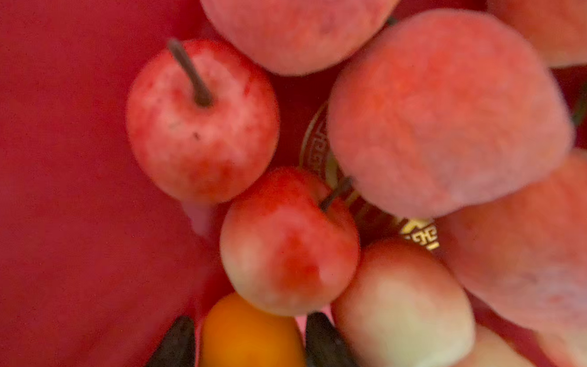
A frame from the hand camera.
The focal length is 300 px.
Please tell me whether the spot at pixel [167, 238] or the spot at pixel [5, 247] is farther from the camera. the spot at pixel [167, 238]
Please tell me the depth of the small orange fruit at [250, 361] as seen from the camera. 3.2 inches
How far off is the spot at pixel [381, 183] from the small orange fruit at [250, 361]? 2.2 inches
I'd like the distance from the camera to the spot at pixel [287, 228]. 2.7 inches
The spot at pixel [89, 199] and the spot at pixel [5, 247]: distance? 0.8 inches
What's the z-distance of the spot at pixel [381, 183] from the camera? 2.6 inches
